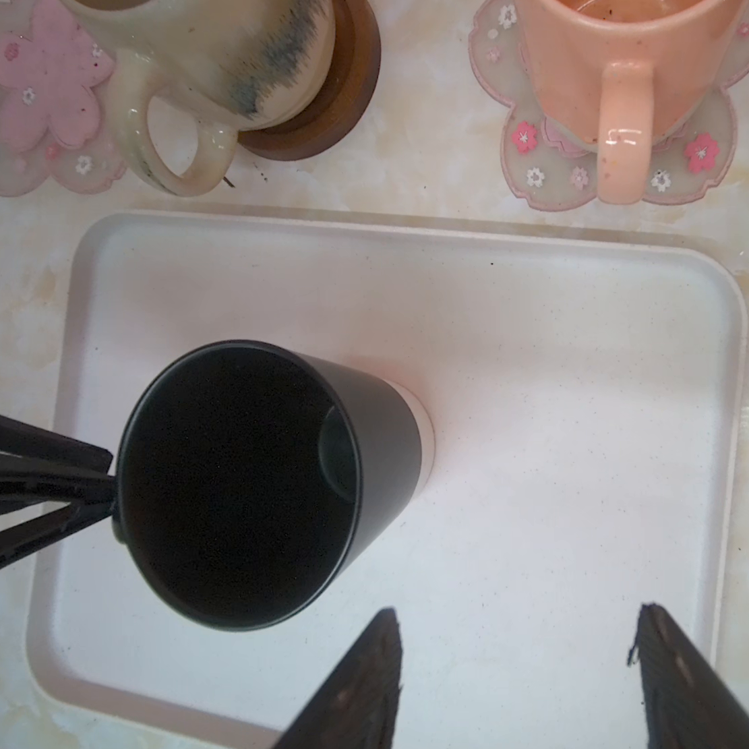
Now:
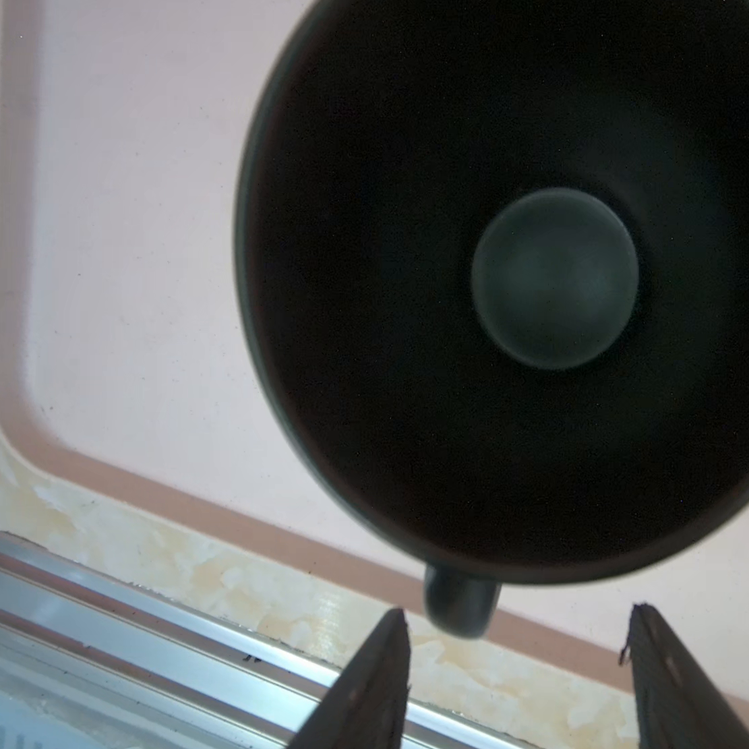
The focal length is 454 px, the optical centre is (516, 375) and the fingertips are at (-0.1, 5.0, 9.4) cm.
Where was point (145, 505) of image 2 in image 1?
[132, 717]
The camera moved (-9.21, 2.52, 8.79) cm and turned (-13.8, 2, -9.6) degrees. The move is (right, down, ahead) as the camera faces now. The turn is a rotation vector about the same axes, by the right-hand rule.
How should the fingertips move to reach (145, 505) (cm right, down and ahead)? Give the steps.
Same point in image 1: (132, 717)
Lens distortion: small, but non-square pixels can throw off triangulation
Estimated depth ≈ 19.1 cm
Right of the camera ≈ -15.7 cm
Down from the camera ≈ 5.2 cm
Offset = (right, down, depth) - fingertips = (-15.7, 5.2, 19.1) - (-0.1, 5.0, 9.4) = (-15.6, 0.2, 9.7) cm
Would closing now pinch that exact spot? no
